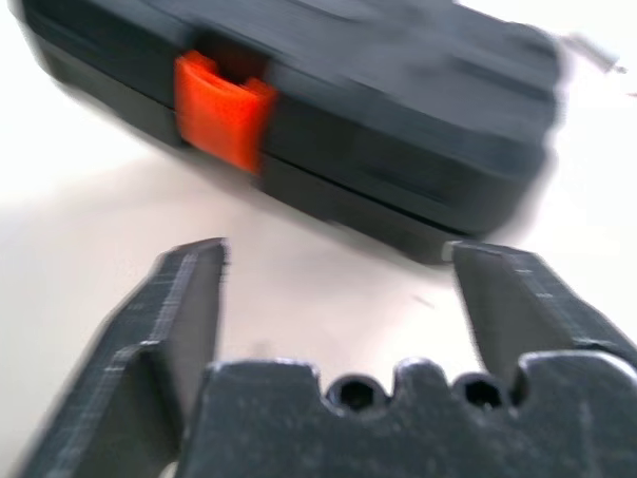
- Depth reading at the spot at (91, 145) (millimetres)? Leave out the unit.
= 176
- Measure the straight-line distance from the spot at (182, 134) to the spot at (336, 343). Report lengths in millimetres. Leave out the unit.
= 101
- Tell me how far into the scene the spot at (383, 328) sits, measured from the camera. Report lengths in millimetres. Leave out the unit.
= 144
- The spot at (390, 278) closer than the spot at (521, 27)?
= yes
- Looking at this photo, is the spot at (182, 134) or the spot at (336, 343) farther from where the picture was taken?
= spot at (182, 134)
